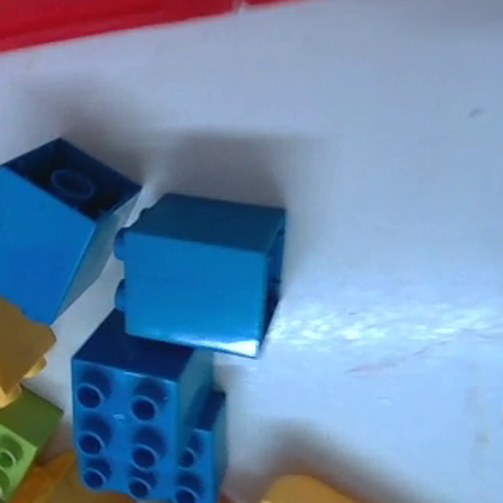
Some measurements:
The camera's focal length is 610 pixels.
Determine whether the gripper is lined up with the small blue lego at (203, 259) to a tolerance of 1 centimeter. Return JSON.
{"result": false}
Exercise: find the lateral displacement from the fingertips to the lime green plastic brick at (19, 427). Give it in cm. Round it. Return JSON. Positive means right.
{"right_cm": -8}
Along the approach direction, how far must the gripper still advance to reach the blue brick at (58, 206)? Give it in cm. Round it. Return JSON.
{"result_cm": 7}
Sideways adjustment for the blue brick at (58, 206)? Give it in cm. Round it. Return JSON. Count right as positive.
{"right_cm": -5}
